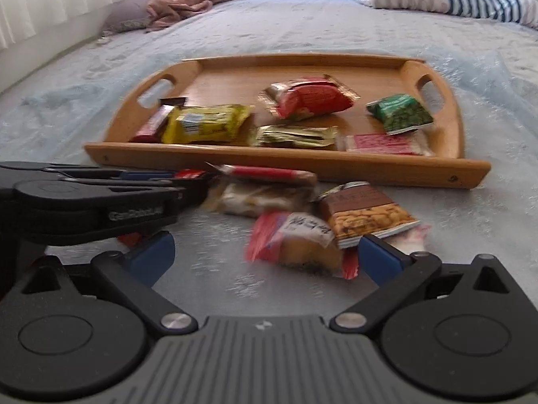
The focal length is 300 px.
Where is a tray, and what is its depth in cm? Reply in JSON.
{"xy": [211, 80], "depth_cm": 41.4}
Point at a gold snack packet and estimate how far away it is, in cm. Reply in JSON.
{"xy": [218, 123], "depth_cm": 26.0}
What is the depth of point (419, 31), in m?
0.637
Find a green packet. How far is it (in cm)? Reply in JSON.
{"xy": [400, 112], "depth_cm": 24.2}
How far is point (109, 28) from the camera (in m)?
1.160
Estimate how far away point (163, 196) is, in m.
0.147
